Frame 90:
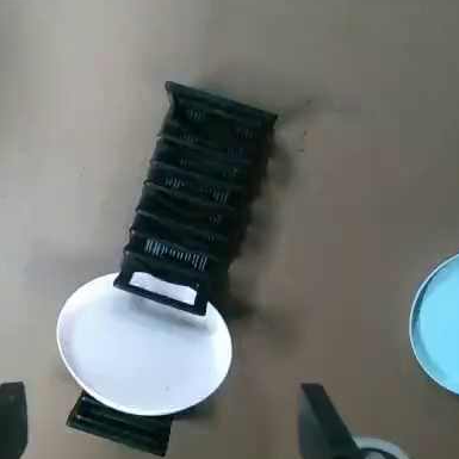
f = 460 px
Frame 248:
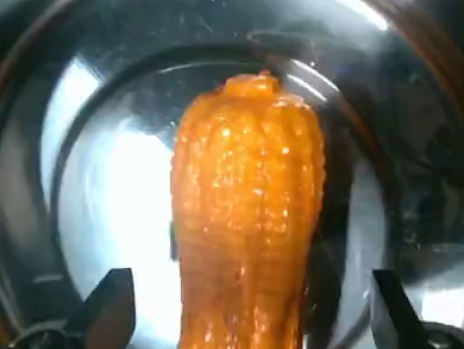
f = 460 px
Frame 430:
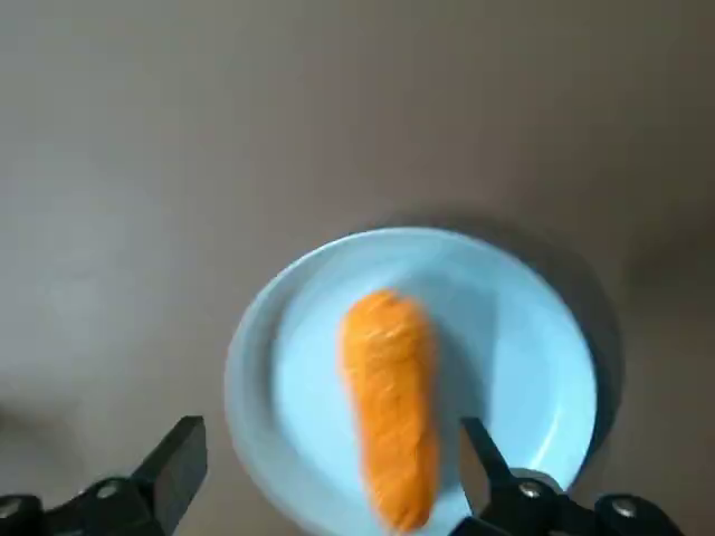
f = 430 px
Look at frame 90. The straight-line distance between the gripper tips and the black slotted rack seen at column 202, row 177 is three hundred seventy-five millimetres.
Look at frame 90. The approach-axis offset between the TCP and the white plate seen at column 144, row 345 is three hundred thirty-two millimetres.
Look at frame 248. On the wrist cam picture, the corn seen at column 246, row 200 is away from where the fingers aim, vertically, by thirty-seven millimetres up.
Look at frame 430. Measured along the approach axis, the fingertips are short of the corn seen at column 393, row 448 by forty-nine millimetres.
